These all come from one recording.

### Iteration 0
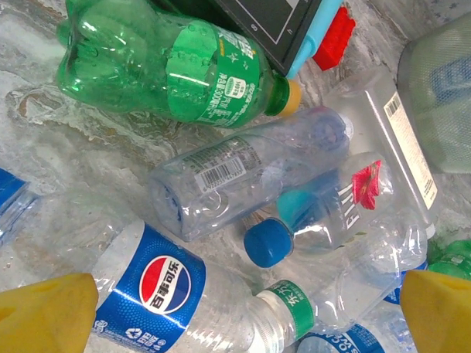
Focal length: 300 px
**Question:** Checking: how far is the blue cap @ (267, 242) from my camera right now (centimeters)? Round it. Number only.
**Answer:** 20

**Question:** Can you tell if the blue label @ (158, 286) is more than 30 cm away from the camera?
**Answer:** Nope

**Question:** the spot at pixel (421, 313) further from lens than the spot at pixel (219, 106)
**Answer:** Nope


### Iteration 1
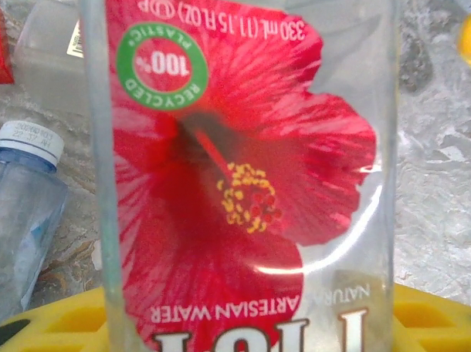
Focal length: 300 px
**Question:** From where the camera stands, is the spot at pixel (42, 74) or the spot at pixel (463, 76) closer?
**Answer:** spot at pixel (42, 74)

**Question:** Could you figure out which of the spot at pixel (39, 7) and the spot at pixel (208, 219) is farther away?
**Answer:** spot at pixel (39, 7)

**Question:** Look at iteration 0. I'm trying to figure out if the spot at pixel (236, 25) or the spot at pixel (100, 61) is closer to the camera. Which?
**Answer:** spot at pixel (100, 61)

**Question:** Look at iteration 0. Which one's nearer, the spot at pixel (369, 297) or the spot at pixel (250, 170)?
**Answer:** spot at pixel (250, 170)

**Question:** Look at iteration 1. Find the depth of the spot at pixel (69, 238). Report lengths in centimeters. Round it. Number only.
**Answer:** 19

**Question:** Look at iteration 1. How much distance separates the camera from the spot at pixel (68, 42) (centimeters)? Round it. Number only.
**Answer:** 18

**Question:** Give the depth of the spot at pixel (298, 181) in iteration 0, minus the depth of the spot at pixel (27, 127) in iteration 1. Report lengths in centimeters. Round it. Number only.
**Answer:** 5

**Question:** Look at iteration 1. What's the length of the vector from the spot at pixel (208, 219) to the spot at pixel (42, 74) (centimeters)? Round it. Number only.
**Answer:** 18

